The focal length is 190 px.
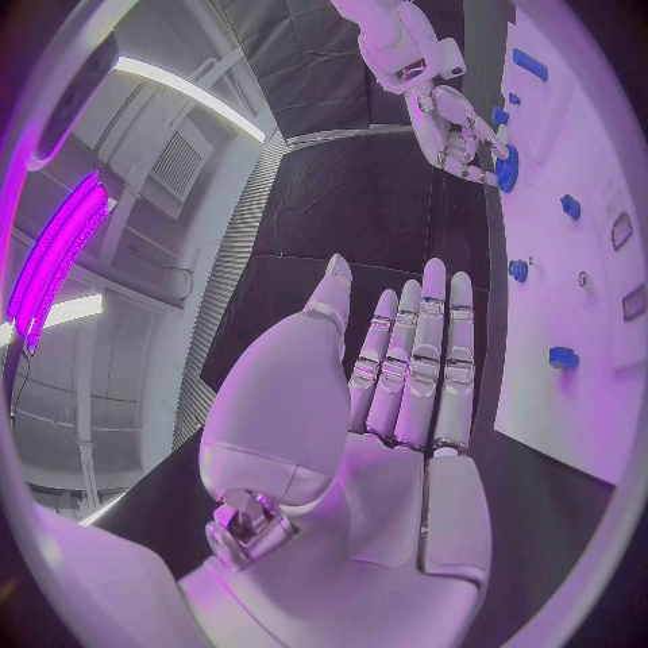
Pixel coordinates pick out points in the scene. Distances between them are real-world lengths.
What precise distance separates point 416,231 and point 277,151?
1.347 metres

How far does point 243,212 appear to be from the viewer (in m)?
1.252

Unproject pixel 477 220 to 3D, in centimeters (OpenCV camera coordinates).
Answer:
(63.9, -35.9, 57.3)

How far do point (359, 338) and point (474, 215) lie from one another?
671 mm

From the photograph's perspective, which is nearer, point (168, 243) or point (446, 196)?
point (446, 196)

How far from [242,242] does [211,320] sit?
0.496m

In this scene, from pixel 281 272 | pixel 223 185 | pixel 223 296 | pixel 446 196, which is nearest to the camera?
pixel 446 196

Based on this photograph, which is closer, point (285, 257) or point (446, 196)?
point (446, 196)

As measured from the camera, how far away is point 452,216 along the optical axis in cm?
62.3

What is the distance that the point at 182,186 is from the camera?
122.8 centimetres

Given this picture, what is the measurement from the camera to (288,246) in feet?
3.144

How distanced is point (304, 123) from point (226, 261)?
3.327 ft

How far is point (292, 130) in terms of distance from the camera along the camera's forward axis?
3.603 feet

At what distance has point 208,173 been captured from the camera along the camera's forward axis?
1.360 meters

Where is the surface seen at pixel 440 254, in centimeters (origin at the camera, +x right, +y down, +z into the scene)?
(45.0, -22.7, 62.1)

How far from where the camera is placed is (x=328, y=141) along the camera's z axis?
104.2 cm

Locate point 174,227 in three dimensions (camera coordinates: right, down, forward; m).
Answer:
(-1.454, -0.753, 1.290)

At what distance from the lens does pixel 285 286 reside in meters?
0.903

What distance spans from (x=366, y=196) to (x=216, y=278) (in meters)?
1.132

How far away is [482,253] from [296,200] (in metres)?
1.010

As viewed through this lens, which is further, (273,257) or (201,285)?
(201,285)

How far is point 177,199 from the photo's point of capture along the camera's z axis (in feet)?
4.038

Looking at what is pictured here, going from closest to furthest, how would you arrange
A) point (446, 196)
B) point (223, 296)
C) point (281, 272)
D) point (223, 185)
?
point (446, 196) < point (281, 272) < point (223, 296) < point (223, 185)
